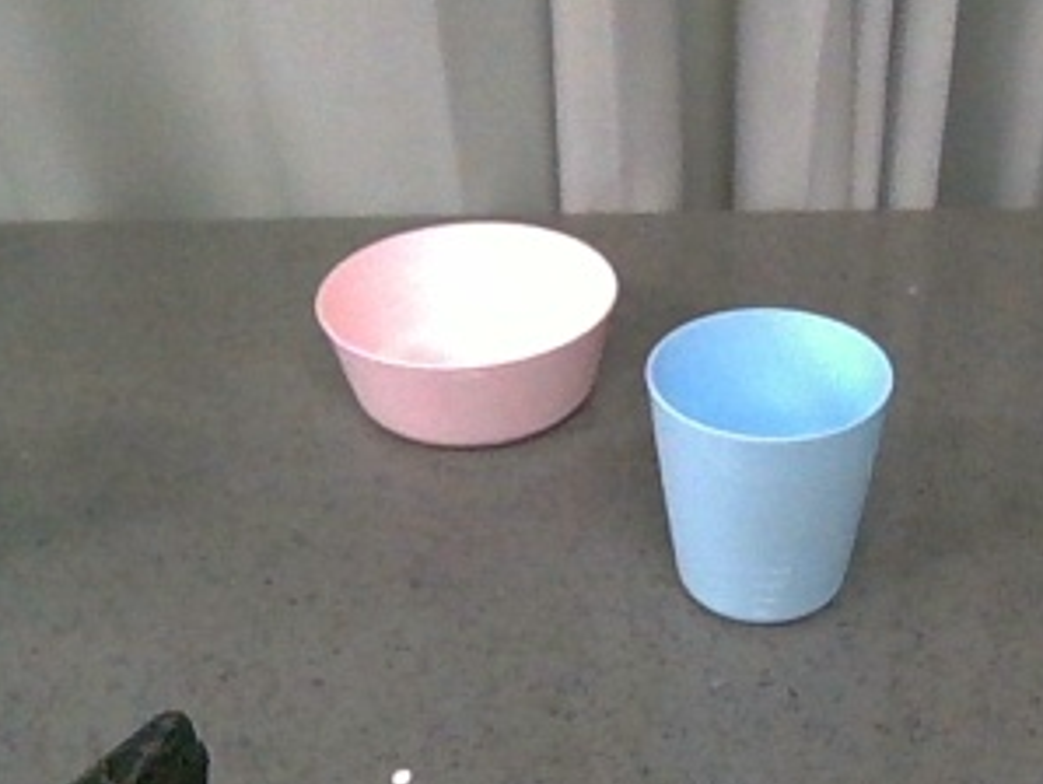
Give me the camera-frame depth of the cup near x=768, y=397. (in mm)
Roughly 474 millimetres.

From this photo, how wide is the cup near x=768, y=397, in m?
0.063 metres or so.

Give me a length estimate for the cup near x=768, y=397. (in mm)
That's around 103 millimetres.

